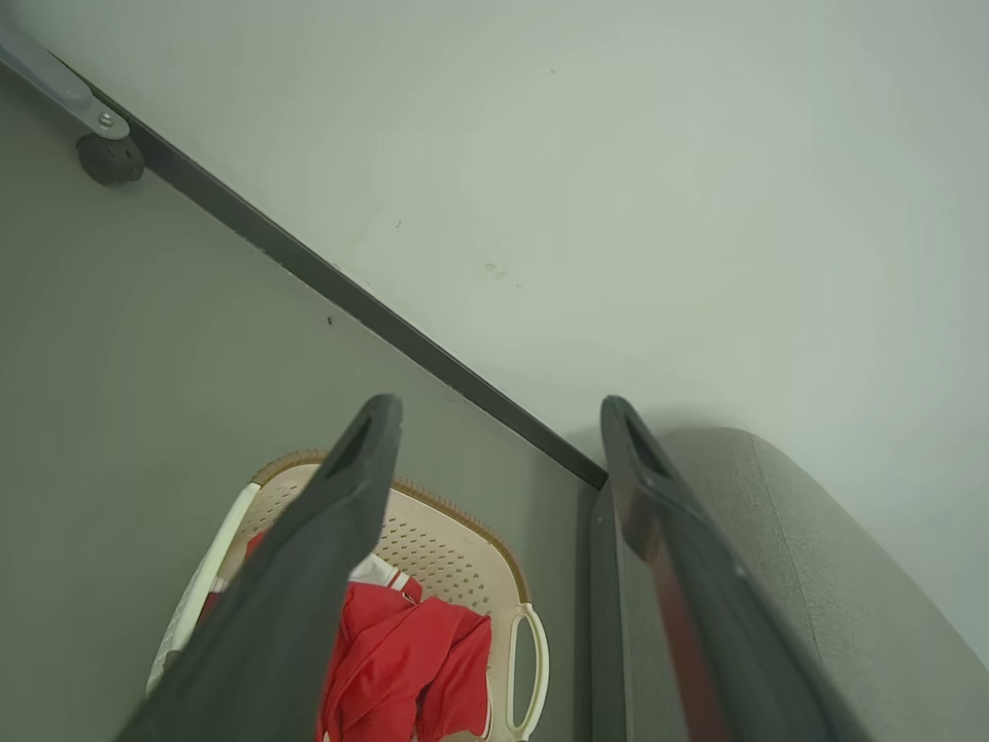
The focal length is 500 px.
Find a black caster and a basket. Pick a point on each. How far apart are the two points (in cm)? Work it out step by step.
Black caster: pixel (110, 156), depth ≈ 51.9 cm
Basket: pixel (436, 544), depth ≈ 51.2 cm
Offset across the image ≈ 54.7 cm
Depth offset = 51.9 − 51.2 = 0.7 cm
Total distance = √(offset across the image² + depth offset²) = √(54.7² + 0.7²) = 54.7 cm
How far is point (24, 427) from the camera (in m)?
0.397
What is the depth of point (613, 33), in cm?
46.3
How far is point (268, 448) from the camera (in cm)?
53.7
